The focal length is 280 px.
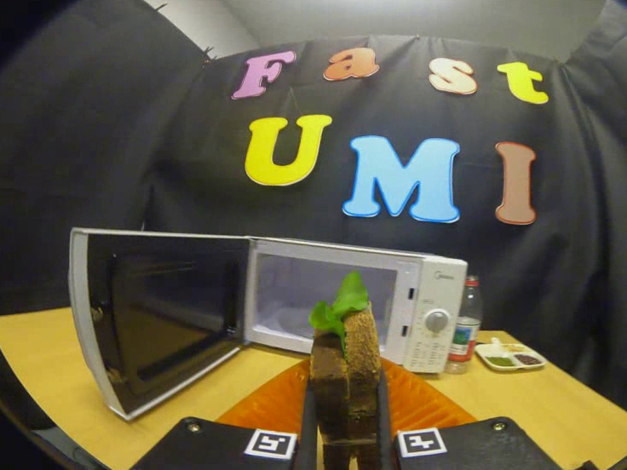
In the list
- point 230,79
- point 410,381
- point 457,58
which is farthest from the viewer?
point 230,79

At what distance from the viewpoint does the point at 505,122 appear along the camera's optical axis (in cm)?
69.9

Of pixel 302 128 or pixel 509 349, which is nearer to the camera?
pixel 509 349

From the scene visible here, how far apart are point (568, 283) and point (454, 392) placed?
24.98 inches

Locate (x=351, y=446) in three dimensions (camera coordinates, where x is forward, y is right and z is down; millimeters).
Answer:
(91, 13, 110)

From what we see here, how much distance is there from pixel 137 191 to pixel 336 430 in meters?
1.21

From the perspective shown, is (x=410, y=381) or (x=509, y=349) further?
(x=509, y=349)

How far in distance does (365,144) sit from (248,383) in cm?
78.9

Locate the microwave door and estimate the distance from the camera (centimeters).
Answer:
(158, 320), 25.2 centimeters

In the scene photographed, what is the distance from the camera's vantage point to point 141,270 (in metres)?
0.22

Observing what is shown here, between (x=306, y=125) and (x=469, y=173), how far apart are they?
22.25 inches

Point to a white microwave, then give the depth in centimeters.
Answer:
(393, 295), 45.8 centimeters

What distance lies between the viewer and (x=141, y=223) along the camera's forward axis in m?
1.03

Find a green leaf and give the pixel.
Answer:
(338, 310)

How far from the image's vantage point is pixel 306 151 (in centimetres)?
88.1

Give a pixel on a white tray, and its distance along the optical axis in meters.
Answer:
(510, 357), 0.427 meters

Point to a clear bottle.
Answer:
(468, 324)

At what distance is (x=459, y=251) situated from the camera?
72.0cm

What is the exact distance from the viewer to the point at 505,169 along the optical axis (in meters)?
0.69

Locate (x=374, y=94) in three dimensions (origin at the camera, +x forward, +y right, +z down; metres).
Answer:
(0.849, 0.195, -0.569)

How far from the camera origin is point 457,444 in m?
0.05

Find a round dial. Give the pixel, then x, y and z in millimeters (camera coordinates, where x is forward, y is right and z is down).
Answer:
[435, 322], at (396, 193, 160)

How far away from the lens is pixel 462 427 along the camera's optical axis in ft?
0.18
